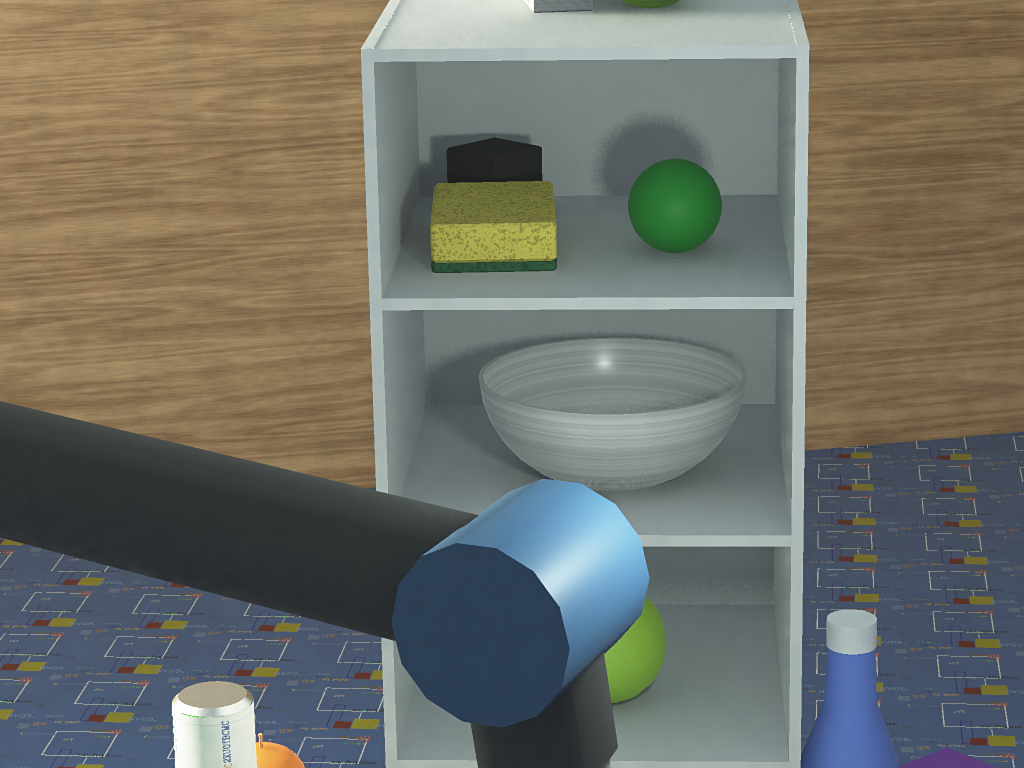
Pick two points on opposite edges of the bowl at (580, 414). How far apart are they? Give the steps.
True span ~ 15.1 cm
Edge pixels: (488, 414), (737, 414)
Apparent span = 737 - 488 = 249 px
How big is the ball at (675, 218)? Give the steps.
True span ~ 5.6 cm
Edge pixels: (675, 159), (675, 252)
Apparent span = 252 - 159 = 93 px
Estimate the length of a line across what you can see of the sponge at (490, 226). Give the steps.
True span ~ 7.4 cm
Edge pixels: (430, 228), (555, 225)
Apparent span = sqrt((555 - 430)**2 + (228 - 225)**2) = 125 px
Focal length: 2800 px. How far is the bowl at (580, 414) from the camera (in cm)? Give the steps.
Distance = focal length * true span / apparent span = 2800 * 15.1 / 249 = 169.8 cm
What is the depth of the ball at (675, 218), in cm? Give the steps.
Distance = focal length * true span / apparent span = 2800 * 5.6 / 93 = 168.6 cm
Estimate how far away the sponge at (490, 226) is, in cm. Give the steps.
Distance = focal length * true span / apparent span = 2800 * 7.4 / 125 = 165.8 cm
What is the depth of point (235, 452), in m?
5.032
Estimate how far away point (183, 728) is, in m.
1.823
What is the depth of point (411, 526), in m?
1.167
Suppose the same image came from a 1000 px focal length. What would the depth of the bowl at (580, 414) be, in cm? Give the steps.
Distance = focal length * true span / apparent span = 1000 * 15.1 / 249 = 60.6 cm
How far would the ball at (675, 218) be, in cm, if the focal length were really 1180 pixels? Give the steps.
Distance = focal length * true span / apparent span = 1180 * 5.6 / 93 = 71.1 cm
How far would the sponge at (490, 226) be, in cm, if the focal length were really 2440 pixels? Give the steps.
Distance = focal length * true span / apparent span = 2440 * 7.4 / 125 = 144.4 cm
